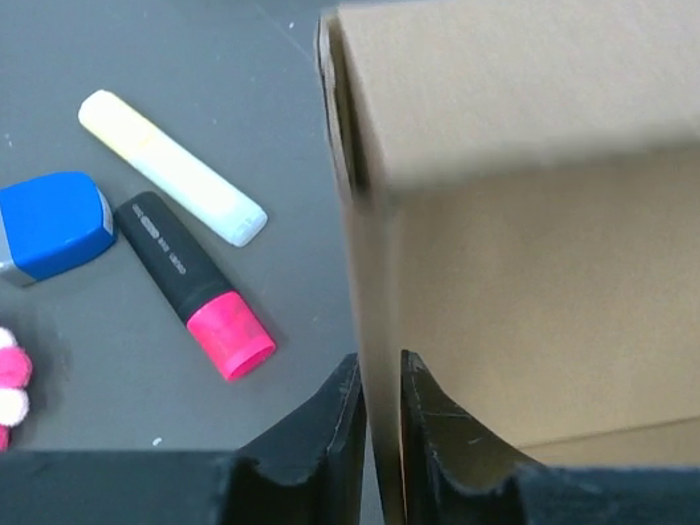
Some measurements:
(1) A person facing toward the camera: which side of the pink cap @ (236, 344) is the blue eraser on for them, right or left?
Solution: right
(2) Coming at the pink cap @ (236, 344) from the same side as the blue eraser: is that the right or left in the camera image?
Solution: left
